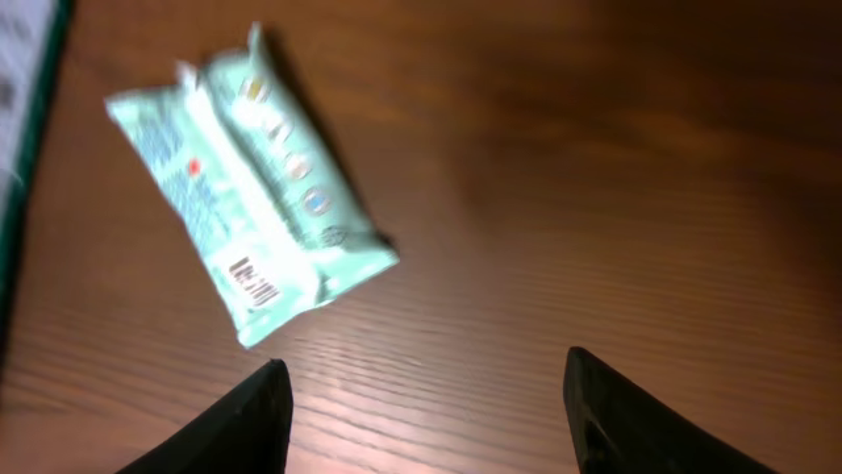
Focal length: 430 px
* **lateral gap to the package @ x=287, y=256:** Left by 5.9 centimetres
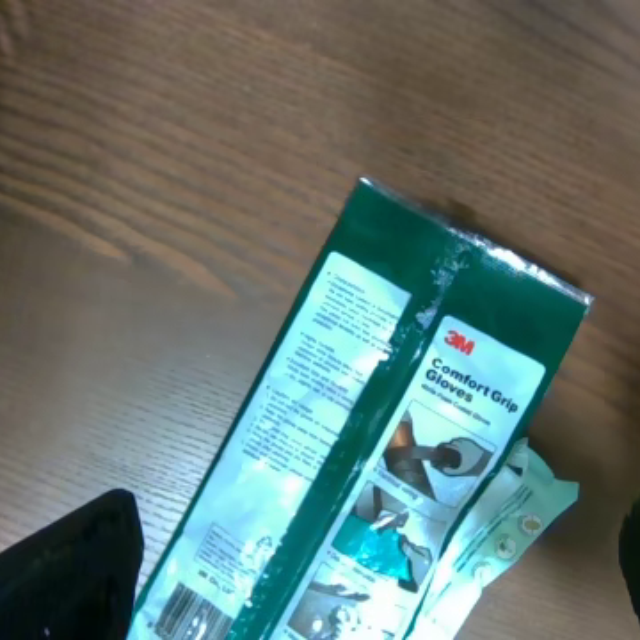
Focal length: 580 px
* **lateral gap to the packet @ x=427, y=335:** Right by 2.6 centimetres
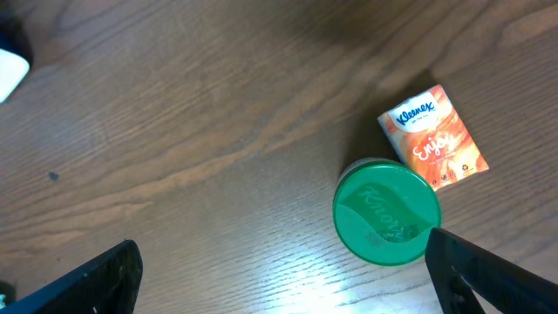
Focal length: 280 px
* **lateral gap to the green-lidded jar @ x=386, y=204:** Right by 6.8 centimetres
